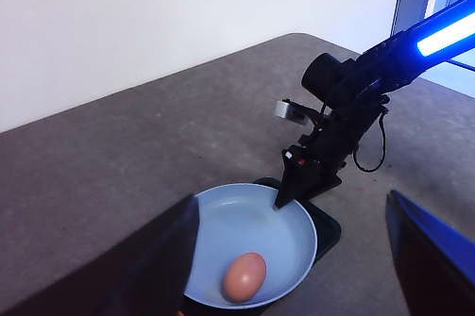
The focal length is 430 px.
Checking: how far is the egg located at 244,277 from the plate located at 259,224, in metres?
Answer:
Somewhere around 0.115m.
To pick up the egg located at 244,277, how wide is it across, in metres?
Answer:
I'd say 0.044m.
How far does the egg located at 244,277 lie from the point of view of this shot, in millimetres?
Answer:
That's 503mm.
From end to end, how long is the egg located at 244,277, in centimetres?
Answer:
Somewhere around 6.2cm.
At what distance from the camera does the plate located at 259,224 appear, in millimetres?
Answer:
It's 614mm away.
